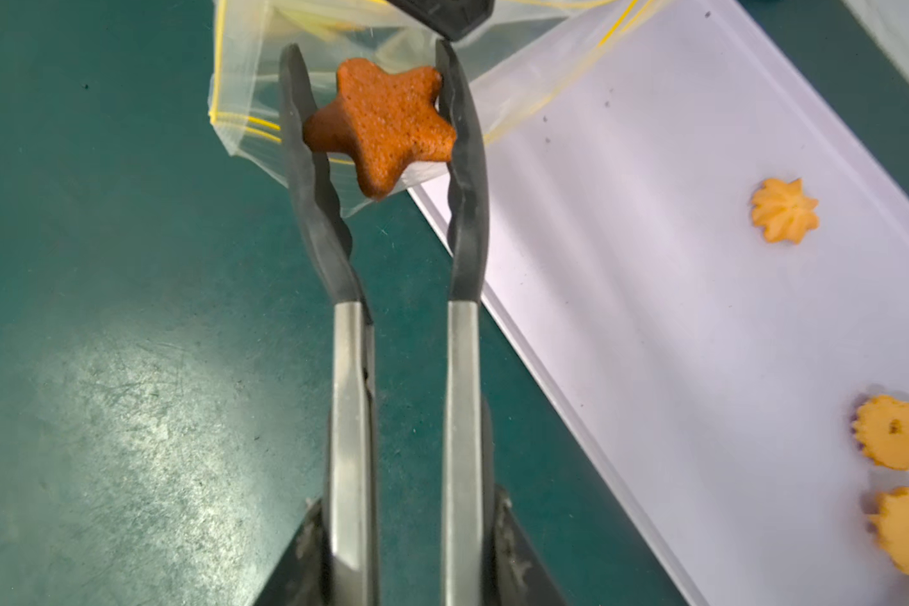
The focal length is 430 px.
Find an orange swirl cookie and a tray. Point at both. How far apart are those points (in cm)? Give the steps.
Orange swirl cookie: pixel (893, 430), depth ≈ 26.4 cm
Tray: pixel (704, 347), depth ≈ 27.4 cm
Difference across the image ≈ 11.9 cm
Depth difference = 27.4 - 26.4 = 1.0 cm
Distance = √(difference across the image² + depth difference²) = √(11.9² + 1.0²) = 11.9 cm
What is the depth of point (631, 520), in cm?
25.4
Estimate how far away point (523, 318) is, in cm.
27.2
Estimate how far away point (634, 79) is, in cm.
31.1
